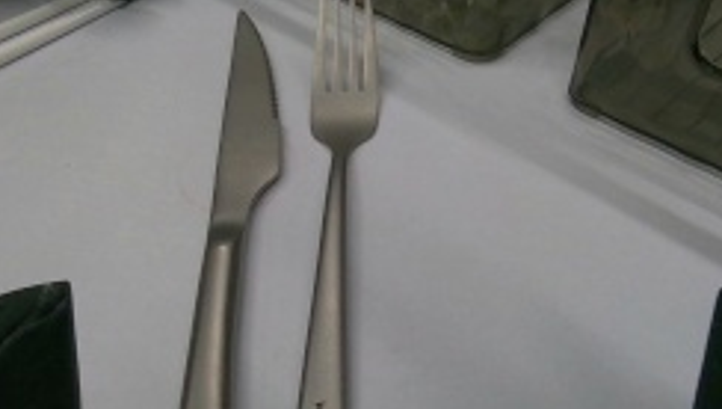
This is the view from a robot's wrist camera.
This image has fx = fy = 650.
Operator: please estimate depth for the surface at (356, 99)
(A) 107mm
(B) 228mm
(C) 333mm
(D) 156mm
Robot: B
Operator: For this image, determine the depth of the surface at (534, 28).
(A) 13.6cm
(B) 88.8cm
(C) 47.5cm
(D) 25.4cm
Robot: D
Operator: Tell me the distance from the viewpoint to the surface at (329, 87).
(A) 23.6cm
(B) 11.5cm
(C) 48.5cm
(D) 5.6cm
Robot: A
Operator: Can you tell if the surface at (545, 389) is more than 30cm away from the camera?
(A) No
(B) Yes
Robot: A
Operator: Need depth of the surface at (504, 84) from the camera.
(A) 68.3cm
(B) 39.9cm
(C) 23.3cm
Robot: C
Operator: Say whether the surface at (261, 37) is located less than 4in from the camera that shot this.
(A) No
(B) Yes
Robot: A
